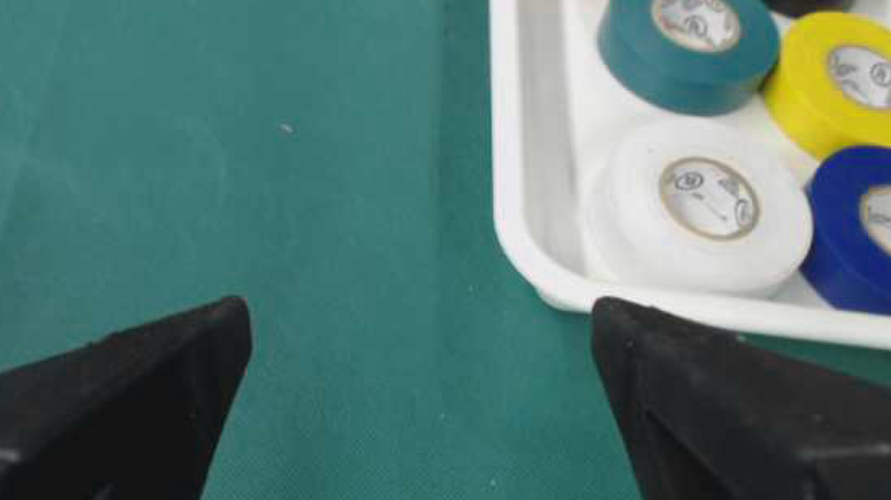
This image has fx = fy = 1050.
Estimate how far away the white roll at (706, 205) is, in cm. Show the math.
Actual size ≈ 7.7 cm
Edge pixels: (588, 193), (810, 217)
Size in the image = √((810 - 588)² + (217 - 193)²) = 223 px
Depth = focal length · actual size / size in the image = 1050 · 7.7 / 223 = 36.3 cm
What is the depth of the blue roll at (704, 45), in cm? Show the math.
Actual size ≈ 6.7 cm
Edge pixels: (608, 7), (769, 71)
Size in the image = √((769 - 608)² + (71 - 7)²) = 173 px
Depth = focal length · actual size / size in the image = 1050 · 6.7 / 173 = 40.7 cm
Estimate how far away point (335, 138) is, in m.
0.380
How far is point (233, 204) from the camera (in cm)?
35.6
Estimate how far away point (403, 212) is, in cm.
36.7
